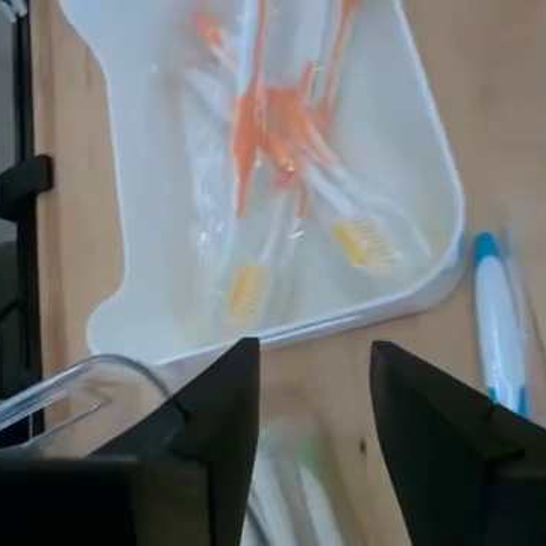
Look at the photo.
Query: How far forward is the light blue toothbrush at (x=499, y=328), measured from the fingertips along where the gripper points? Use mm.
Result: Roughly 74 millimeters ahead of the tips.
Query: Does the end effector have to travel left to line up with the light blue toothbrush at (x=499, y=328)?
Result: No
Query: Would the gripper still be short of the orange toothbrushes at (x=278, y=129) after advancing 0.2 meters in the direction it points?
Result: No
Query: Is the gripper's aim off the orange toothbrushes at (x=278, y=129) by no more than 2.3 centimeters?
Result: No
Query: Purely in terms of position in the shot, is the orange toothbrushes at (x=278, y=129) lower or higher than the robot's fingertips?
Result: The orange toothbrushes at (x=278, y=129) is higher in the shot.
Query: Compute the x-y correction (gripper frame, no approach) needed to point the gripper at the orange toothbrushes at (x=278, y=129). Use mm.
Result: To line the gripper up with the orange toothbrushes at (x=278, y=129) in its own frame, it should move 8 millimeters left and 37 millimeters up.
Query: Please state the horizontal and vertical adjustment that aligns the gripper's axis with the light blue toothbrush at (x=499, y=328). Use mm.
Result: Move the gripper 77 millimeters right and 29 millimeters down.
